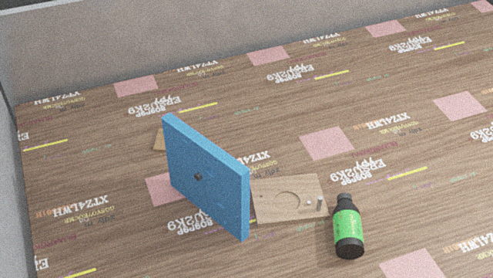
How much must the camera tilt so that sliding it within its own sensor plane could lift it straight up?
approximately 45 degrees
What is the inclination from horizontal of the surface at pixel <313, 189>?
approximately 0 degrees
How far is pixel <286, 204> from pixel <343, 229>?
approximately 13.9 cm
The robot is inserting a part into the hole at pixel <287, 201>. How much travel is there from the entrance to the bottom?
approximately 0.5 cm
